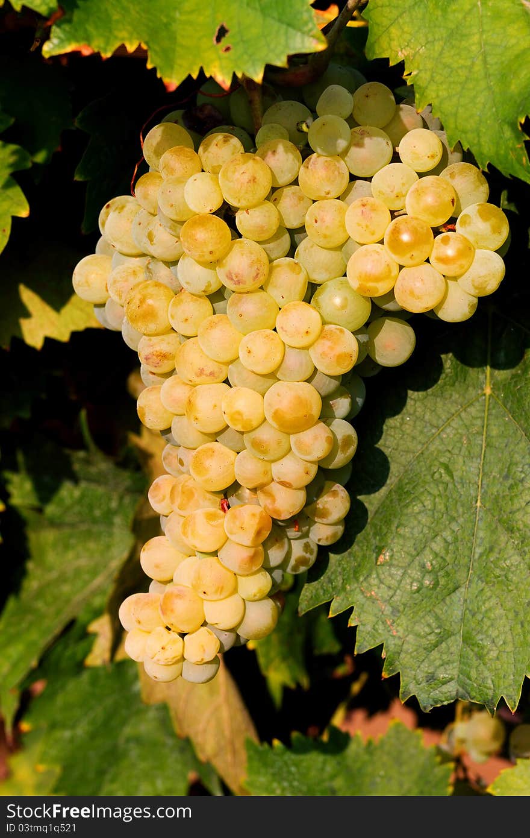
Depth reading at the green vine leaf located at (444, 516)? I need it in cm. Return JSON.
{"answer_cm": 35.9}
